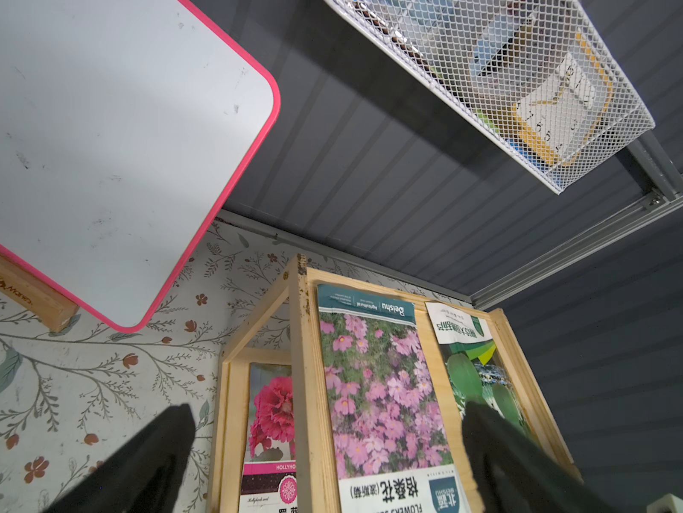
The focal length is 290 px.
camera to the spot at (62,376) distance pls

27.4 cm

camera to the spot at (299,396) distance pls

18.5 cm

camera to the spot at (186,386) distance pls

33.4 cm

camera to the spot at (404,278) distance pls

71.0 cm

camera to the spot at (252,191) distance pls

50.0 cm

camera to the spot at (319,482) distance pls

16.2 cm

